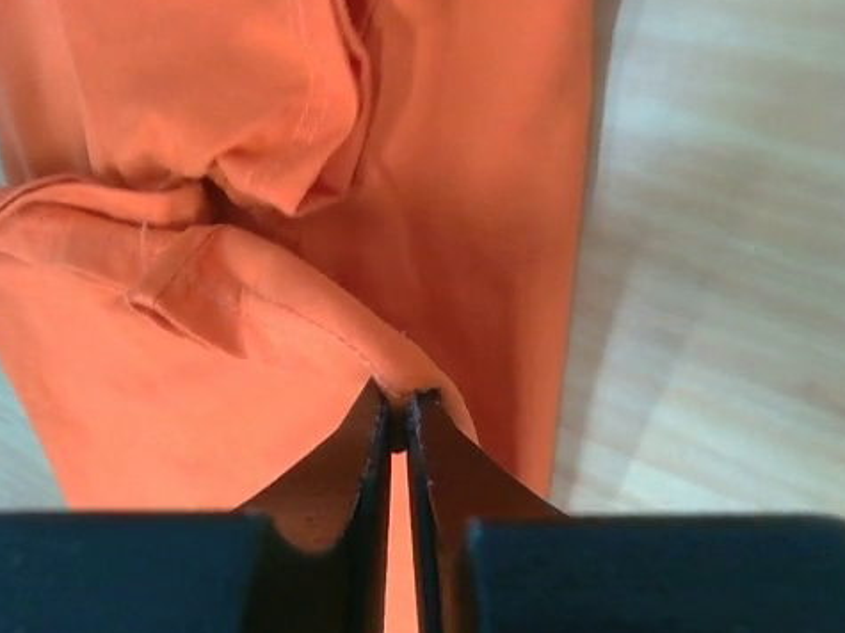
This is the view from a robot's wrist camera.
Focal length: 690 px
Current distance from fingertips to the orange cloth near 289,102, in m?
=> 0.079
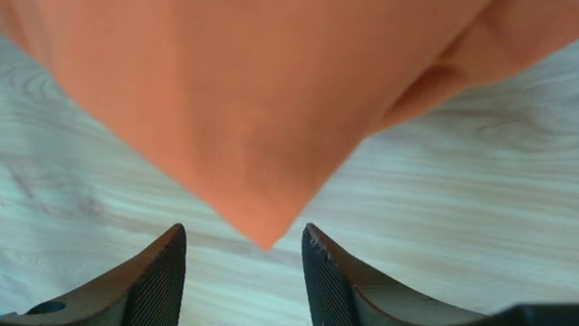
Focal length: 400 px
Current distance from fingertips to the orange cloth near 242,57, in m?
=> 0.065
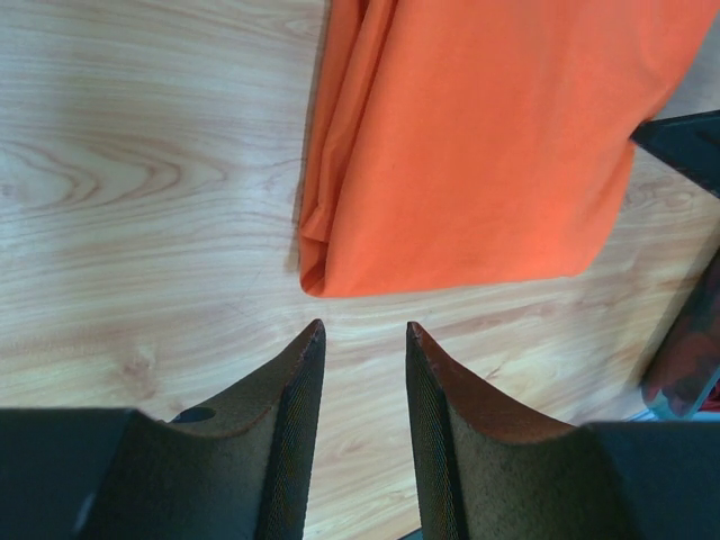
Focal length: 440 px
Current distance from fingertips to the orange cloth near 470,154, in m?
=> 0.115
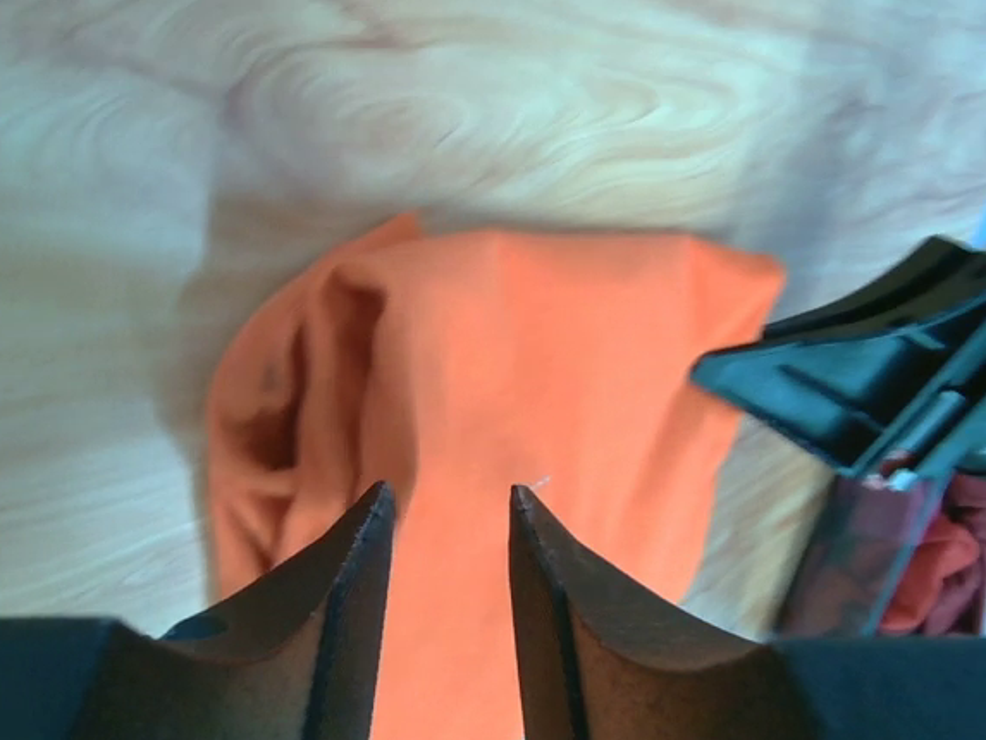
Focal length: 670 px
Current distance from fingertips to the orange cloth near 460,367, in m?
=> 0.040
